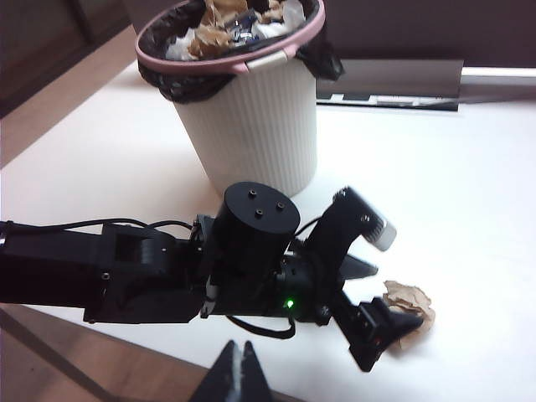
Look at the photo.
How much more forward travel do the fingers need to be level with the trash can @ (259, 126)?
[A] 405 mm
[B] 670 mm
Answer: [A]
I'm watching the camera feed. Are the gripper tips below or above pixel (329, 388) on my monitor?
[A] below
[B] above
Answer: [B]
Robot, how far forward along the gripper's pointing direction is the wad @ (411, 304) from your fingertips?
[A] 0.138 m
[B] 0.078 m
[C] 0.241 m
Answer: [C]
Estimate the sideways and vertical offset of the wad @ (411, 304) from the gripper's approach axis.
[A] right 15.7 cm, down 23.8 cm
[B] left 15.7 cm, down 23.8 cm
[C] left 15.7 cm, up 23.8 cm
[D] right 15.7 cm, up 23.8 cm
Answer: [A]
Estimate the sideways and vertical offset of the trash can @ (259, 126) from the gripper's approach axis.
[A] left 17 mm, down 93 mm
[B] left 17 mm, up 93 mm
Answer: [A]
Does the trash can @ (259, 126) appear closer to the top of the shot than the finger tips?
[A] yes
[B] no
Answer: [A]
